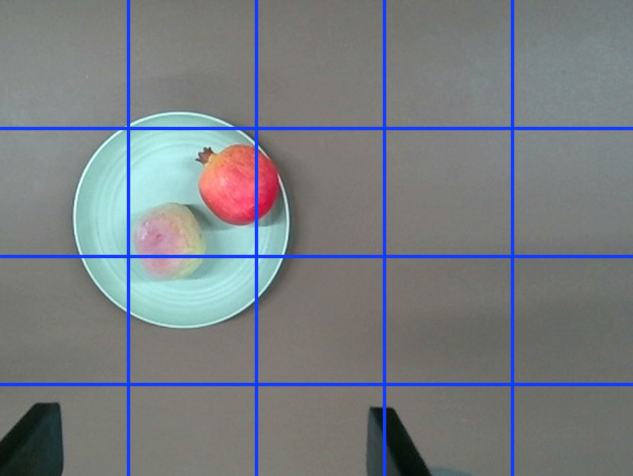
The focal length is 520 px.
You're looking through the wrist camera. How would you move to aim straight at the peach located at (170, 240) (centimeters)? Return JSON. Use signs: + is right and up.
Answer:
{"right_cm": -6.7, "up_cm": 0.8}
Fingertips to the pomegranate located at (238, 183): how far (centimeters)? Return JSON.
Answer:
{"estimate_cm": 33.8}
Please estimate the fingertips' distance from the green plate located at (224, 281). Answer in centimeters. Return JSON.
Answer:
{"estimate_cm": 40.6}
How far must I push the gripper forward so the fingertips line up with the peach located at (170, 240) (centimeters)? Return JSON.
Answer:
{"estimate_cm": 34.5}
